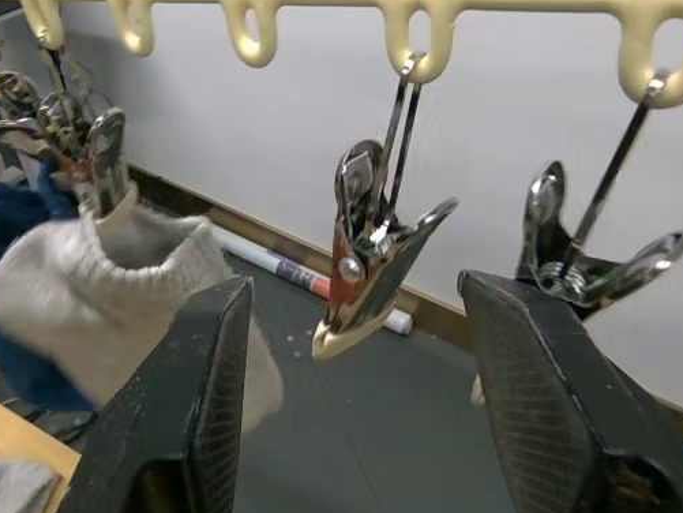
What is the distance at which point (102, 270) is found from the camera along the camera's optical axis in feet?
0.628

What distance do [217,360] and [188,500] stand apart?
0.058 ft

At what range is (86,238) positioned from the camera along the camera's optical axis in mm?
193

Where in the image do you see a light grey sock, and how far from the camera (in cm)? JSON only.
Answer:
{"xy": [127, 276], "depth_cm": 19.4}

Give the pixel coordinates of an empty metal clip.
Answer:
(368, 243)

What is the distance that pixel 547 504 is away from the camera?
0.071 m

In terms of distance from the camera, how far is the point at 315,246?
1.191 meters

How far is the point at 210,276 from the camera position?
217 mm

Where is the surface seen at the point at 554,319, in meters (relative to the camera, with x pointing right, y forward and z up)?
(0.030, 0.078, -0.009)

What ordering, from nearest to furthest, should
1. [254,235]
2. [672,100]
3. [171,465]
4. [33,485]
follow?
[171,465], [672,100], [33,485], [254,235]

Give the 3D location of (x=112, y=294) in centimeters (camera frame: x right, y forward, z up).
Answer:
(-8.6, 19.6, -1.4)

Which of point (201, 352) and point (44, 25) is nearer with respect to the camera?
point (201, 352)

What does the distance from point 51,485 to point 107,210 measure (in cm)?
17.8

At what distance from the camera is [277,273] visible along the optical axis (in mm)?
1246

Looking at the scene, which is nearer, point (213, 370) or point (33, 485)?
point (213, 370)

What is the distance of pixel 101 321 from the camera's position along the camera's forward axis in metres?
0.204

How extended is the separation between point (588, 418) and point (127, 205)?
180 mm

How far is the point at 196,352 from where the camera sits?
2.85 inches
